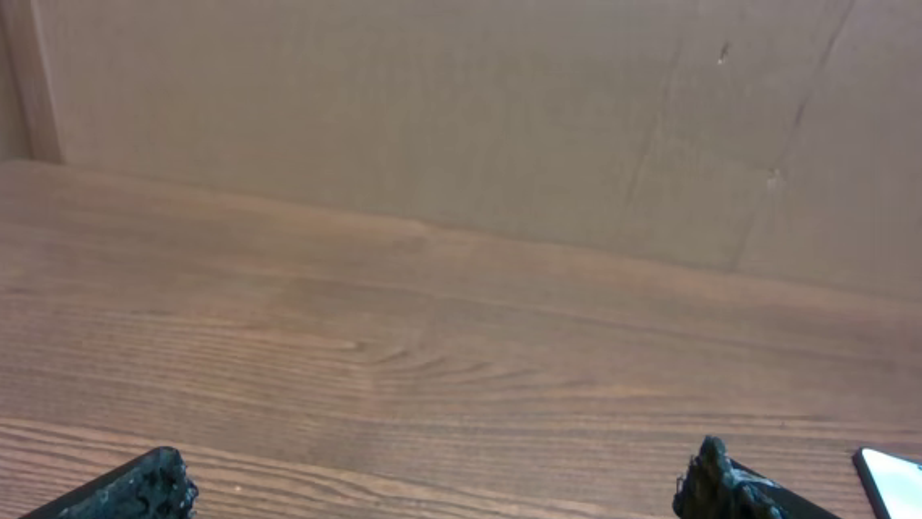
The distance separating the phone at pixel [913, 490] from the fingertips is 0.398 meters.
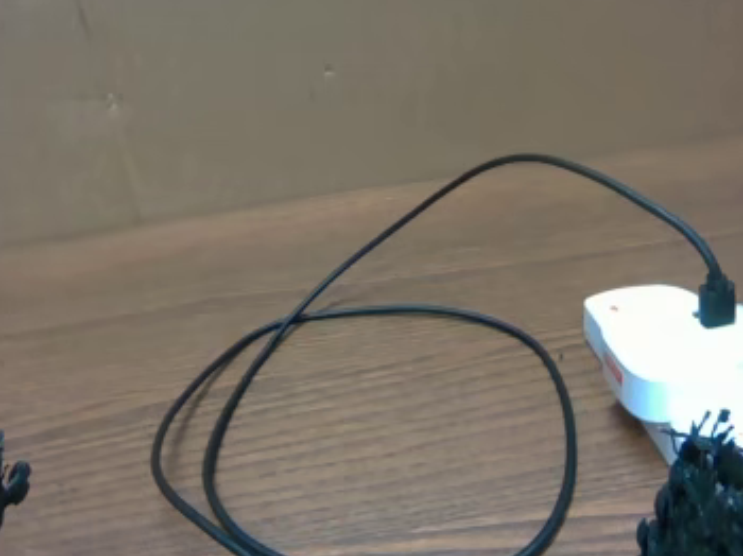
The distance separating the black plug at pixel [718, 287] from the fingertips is 0.265 meters.
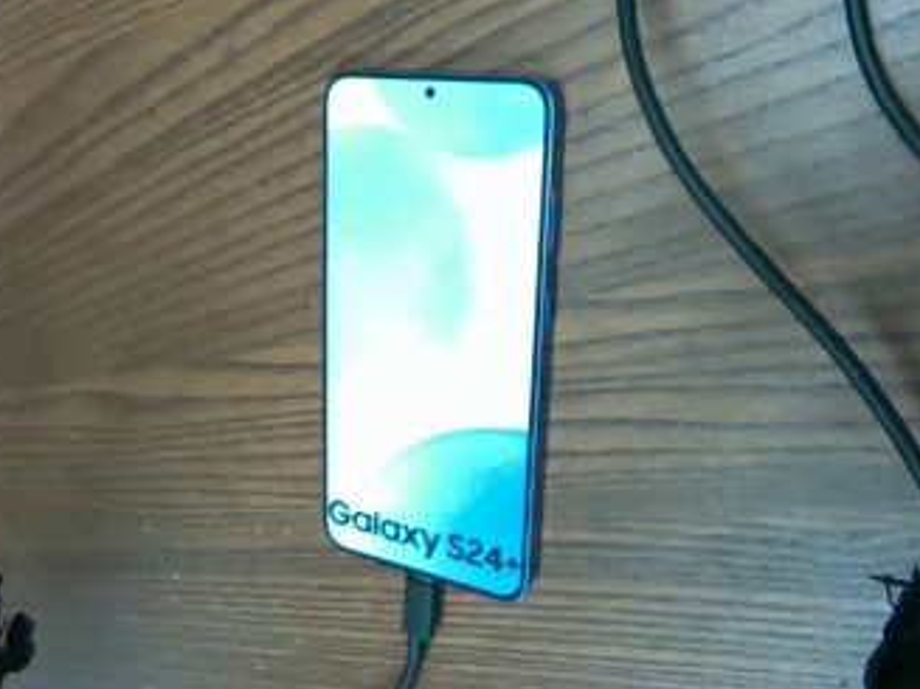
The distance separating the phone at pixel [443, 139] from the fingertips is 0.186 meters.
